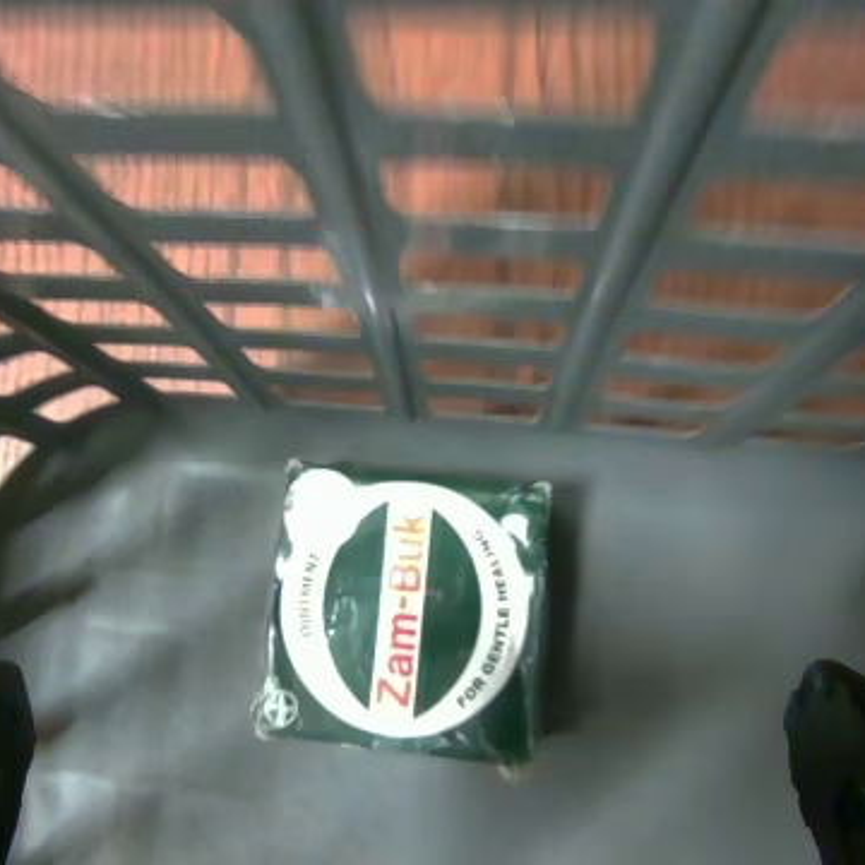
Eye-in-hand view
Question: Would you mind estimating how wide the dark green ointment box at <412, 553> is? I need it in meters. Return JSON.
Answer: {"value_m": 0.062}

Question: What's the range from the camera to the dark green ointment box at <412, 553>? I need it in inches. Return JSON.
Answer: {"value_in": 6.9}

